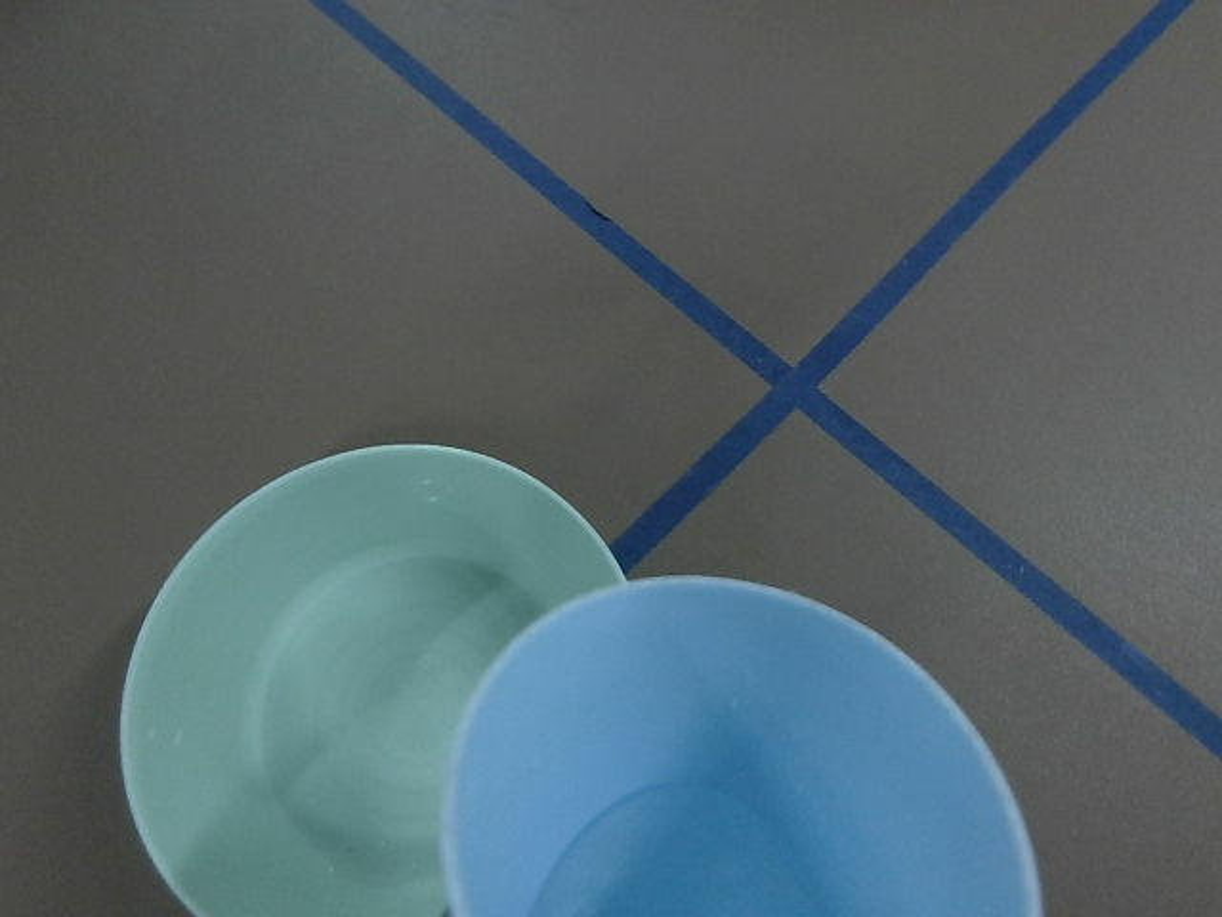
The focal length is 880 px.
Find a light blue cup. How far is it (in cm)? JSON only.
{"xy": [694, 746], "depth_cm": 17.7}
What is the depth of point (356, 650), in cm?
24.5
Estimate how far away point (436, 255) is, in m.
0.304
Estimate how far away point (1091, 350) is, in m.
0.296
